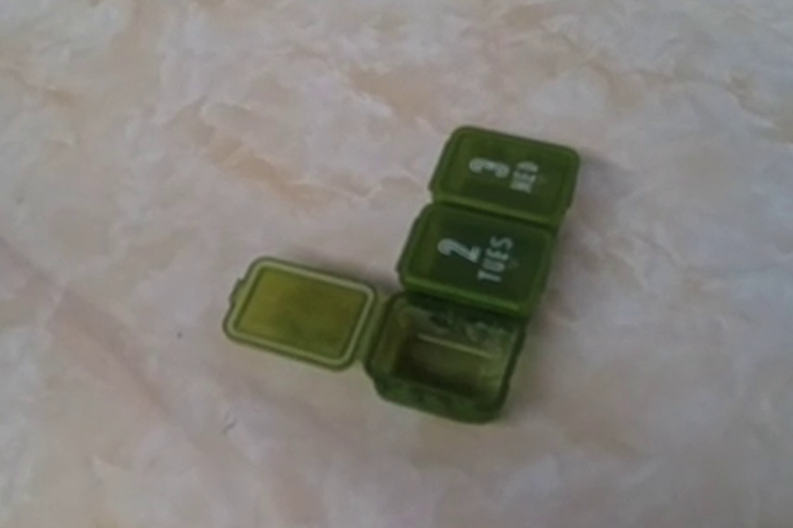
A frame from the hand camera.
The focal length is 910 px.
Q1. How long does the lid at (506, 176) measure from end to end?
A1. 0.041 m

